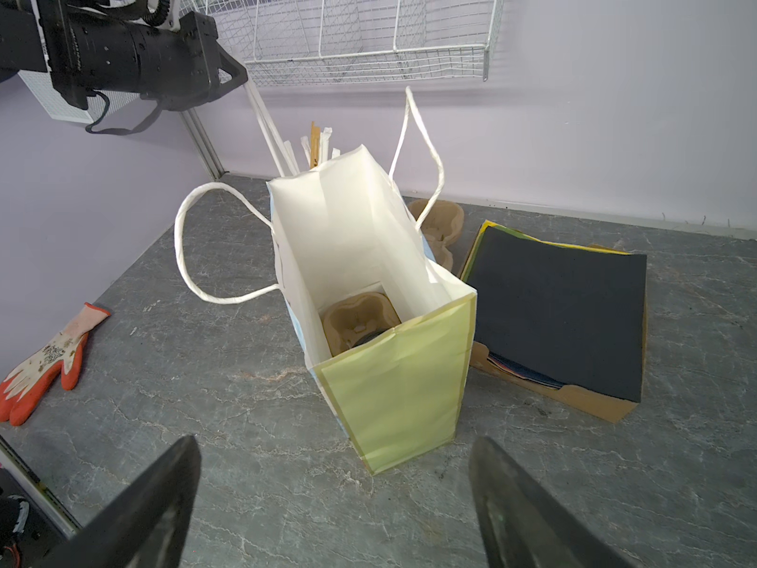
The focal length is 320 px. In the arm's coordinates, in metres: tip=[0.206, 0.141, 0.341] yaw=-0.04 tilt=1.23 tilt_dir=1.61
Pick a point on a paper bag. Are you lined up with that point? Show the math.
Paper bag: pixel (394, 393)
Going straight down, the gripper lands at: (398, 554)
Gap right in the picture ≈ 0.020 m
Gap up in the picture ≈ 0.077 m
Picture right, in the arm's axes = (cos(yaw), sin(yaw)) = (cos(-0.04), sin(-0.04)) = (0.999, -0.040)
Picture up, in the arm's axes = (-sin(yaw), cos(yaw)) = (0.040, 0.999)
Move = gap right × picture right + gap up × picture up = 0.020 × (0.999, -0.040) + 0.077 × (0.040, 0.999) = (0.023, 0.076) m
Target = tip + move = (0.206, 0.141) + (0.023, 0.076) = (0.229, 0.217) m
Distance to move = √(0.023² + 0.076²) = 0.079 m
Lined up (within 0.02 m)? 0.079 ≥ 0.02, so no
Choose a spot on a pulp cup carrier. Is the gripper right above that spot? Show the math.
Pulp cup carrier: pixel (357, 320)
Going straight down, the gripper lands at: (398, 554)
Gap right in the picture ≈ -0.021 m
Gap up in the picture ≈ 0.259 m
Picture right, in the arm's axes = (cos(yaw), sin(yaw)) = (cos(-0.04), sin(-0.04)) = (0.999, -0.040)
Picture up, in the arm's axes = (-sin(yaw), cos(yaw)) = (0.040, 0.999)
Move = gap right × picture right + gap up × picture up = -0.021 × (0.999, -0.040) + 0.259 × (0.040, 0.999) = (-0.011, 0.260) m
Target = tip + move = (0.206, 0.141) + (-0.011, 0.260) = (0.195, 0.401) m
Distance to move = √((-0.011)² + 0.260²) = 0.260 m
Lined up (within 0.02 m)? 0.260 ≥ 0.02, so no
